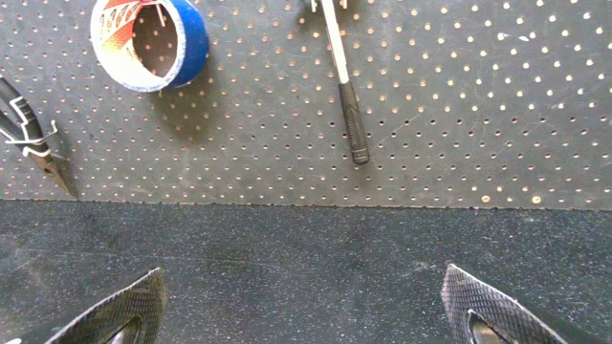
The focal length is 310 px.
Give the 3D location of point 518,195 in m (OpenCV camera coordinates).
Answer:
(0.234, 0.022, 0.339)

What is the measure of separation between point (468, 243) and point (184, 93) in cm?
33.8

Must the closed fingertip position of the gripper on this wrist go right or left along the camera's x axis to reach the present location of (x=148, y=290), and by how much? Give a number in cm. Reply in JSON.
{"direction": "left", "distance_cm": 4.4}

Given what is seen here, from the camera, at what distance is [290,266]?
306 millimetres

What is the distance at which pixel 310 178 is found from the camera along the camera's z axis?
370mm

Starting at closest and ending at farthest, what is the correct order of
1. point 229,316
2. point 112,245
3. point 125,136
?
1. point 229,316
2. point 112,245
3. point 125,136

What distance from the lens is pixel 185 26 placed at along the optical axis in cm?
27.4

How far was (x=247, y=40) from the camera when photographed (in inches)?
12.18

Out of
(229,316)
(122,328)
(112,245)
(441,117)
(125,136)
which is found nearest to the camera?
(122,328)

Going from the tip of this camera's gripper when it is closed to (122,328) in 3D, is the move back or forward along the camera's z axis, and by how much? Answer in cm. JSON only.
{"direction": "back", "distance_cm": 2.4}

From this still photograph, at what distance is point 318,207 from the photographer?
1.253 feet

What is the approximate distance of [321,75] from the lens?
314 millimetres

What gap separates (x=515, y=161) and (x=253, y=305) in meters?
0.297

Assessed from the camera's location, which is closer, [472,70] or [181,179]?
[472,70]

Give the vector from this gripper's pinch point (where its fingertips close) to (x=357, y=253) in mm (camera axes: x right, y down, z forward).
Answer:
(52, 48, 212)

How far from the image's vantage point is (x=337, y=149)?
13.70 inches

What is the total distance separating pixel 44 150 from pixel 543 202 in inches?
22.89

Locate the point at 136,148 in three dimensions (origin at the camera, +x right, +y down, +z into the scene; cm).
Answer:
(-20.9, -3.3, 38.8)

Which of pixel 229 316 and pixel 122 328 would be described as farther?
pixel 229 316

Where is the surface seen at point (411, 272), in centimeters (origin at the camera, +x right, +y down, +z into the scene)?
(9.9, 9.0, 28.6)

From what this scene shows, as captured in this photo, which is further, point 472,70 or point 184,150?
point 184,150

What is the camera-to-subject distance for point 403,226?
0.339 meters

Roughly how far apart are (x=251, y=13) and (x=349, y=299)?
277 millimetres

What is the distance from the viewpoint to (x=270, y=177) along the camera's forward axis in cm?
37.8

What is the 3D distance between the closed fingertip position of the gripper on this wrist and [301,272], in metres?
0.208

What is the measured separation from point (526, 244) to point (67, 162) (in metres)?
0.550

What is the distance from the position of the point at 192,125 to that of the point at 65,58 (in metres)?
0.157
